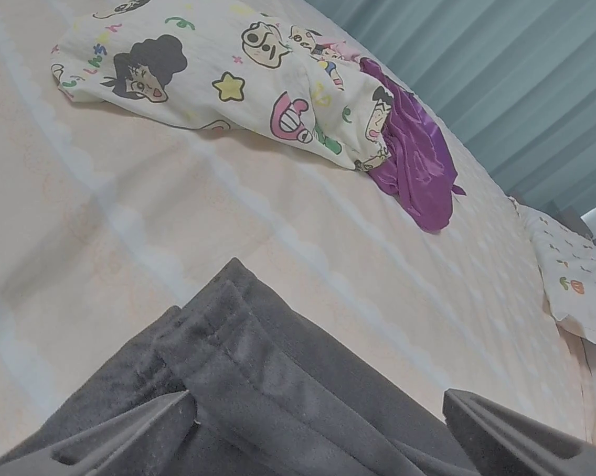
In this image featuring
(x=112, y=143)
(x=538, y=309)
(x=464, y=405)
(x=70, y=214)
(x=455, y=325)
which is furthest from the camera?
(x=538, y=309)

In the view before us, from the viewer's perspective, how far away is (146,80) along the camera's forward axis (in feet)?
0.540

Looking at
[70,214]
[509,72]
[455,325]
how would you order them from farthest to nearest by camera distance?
[509,72], [455,325], [70,214]

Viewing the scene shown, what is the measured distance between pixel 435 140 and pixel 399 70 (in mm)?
1240

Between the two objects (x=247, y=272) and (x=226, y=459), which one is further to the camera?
(x=247, y=272)

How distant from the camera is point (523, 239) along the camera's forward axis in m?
0.680

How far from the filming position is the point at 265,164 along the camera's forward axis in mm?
212

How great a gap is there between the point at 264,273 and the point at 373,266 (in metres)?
0.098

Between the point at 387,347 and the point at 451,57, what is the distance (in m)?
1.520

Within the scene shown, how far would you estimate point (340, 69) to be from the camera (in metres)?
0.237

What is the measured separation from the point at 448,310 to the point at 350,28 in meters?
1.581

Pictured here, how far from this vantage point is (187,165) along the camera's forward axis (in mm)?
170

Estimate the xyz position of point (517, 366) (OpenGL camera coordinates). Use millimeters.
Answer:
(286, -164, -267)

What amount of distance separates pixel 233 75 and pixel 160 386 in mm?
193

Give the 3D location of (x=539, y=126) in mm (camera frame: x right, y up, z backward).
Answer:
(1193, 594, -1025)

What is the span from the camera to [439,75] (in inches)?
46.31

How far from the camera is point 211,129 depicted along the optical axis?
0.649 ft

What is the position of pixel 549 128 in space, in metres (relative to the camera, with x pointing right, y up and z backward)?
(1.242, 0.589, -0.999)

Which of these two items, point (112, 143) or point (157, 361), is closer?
point (157, 361)

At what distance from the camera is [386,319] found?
0.616ft

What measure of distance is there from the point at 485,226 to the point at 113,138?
0.609m

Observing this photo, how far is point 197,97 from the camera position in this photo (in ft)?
0.562

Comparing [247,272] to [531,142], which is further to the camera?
[531,142]
